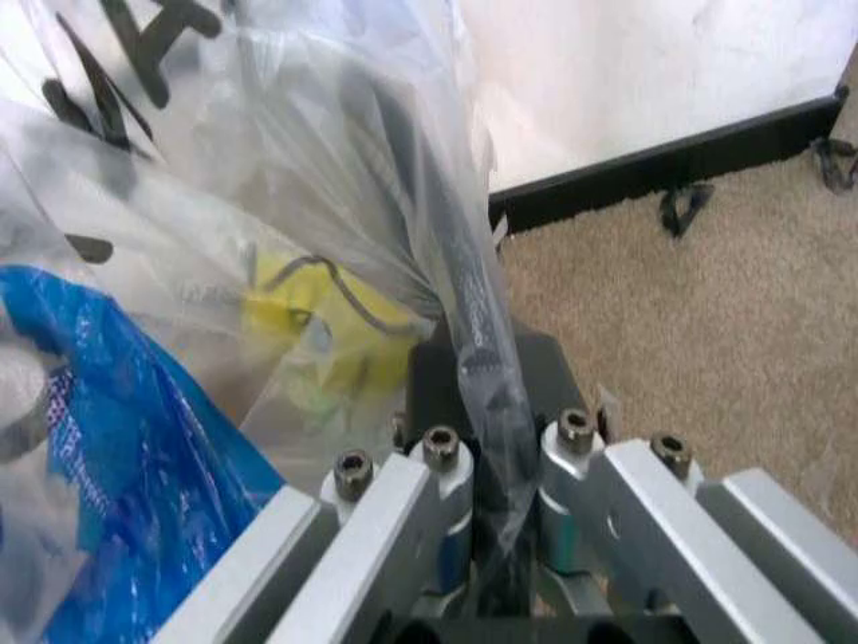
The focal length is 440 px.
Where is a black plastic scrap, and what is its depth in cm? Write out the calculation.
Location: (699, 193)
Endpoints: (665, 227), (697, 184)
Size in pixels = √((697 - 665)² + (227 - 184)²) = 54 px
Real size ≈ 6.2 cm
Depth = focal length · real size / size in pixels = 440 · 6.2 / 54 = 50.5 cm
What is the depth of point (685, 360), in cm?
42.3
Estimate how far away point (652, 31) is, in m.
0.412
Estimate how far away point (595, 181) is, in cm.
50.3
